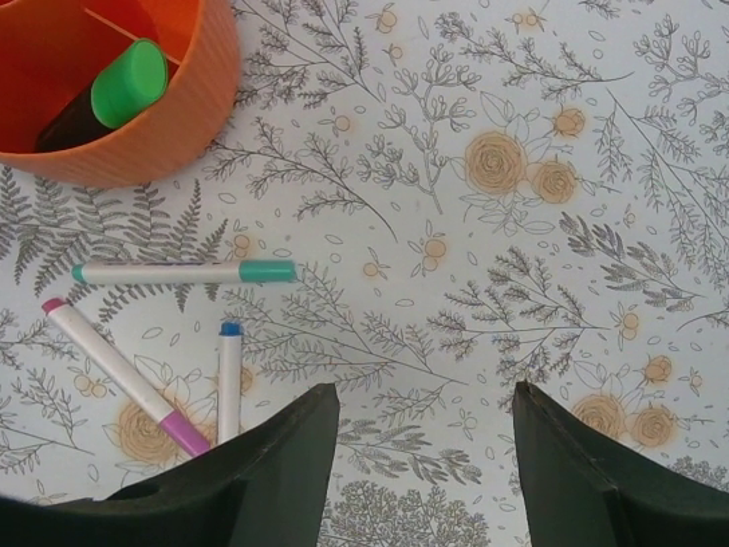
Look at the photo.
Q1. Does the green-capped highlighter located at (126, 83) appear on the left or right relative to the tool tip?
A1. left

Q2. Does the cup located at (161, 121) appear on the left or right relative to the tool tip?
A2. left

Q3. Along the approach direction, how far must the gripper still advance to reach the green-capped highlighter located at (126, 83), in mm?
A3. roughly 123 mm

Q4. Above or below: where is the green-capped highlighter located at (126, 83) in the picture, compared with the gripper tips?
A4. above

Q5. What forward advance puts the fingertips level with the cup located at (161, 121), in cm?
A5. roughly 13.3 cm

